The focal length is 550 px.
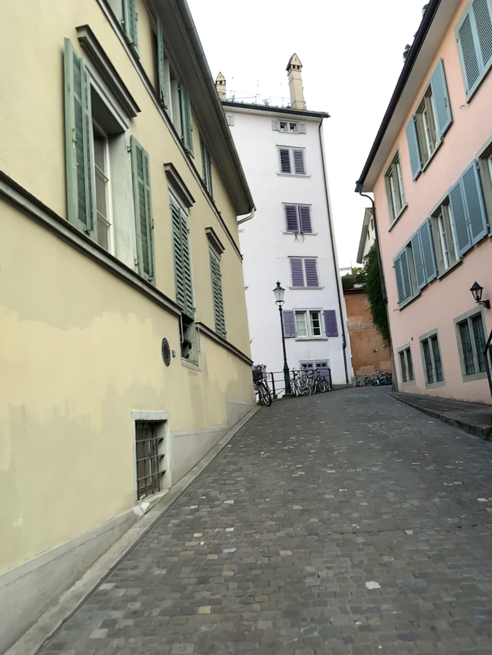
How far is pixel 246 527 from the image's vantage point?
4.62m

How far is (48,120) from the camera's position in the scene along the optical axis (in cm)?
416

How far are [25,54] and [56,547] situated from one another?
135 inches

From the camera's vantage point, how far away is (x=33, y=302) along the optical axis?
11.7ft

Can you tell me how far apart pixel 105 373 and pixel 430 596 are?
295 centimetres

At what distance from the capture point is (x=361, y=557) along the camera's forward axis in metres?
3.82

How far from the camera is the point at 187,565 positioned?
3859 millimetres

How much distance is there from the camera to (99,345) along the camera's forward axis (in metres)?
4.59

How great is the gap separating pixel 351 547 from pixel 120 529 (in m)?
1.88

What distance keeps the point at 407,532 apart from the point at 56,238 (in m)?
3.49

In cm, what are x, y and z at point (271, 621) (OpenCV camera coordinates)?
(14, 165, 305)

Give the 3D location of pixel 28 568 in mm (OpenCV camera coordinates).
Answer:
(-1260, 1398, 3154)

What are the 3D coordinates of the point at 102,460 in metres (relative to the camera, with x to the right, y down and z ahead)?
(-1.17, 1.09, 4.43)

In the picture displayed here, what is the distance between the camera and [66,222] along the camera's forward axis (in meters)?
4.24

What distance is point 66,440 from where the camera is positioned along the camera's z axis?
3.79m

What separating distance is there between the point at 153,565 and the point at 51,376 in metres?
1.53

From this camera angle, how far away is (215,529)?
182 inches
